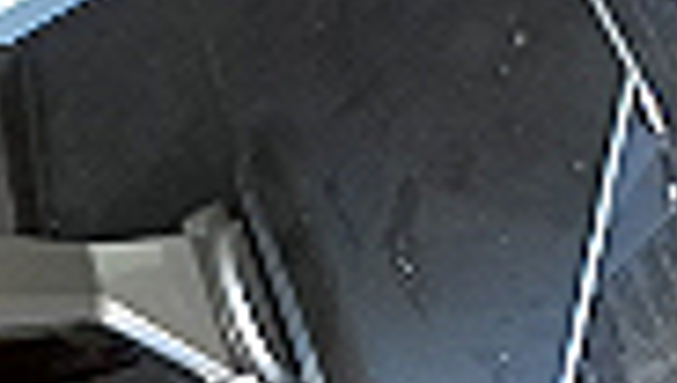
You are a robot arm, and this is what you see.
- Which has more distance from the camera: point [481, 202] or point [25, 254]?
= point [481, 202]
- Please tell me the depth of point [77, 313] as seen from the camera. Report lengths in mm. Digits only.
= 239
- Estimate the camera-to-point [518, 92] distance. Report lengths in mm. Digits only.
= 414
